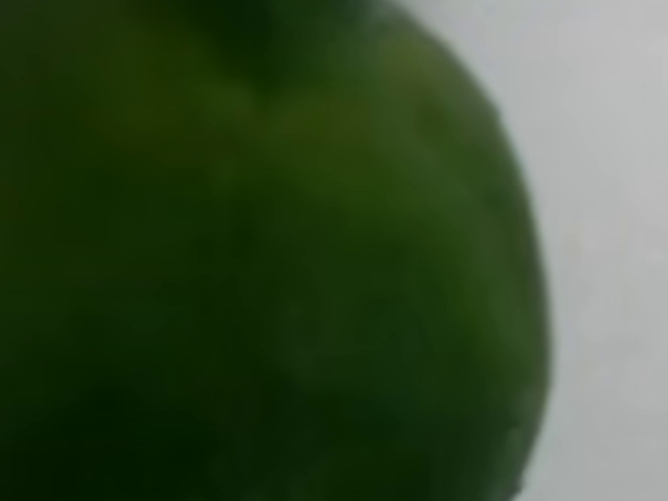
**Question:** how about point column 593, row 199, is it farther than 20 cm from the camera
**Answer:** no

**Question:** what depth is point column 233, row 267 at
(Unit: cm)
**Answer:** 10.9 cm

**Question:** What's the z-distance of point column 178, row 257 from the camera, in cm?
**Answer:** 10.8 cm

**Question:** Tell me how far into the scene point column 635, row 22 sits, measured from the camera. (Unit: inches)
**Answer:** 6.1 in

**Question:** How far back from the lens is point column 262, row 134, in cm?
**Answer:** 11.1 cm

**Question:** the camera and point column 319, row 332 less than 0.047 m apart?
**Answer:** no

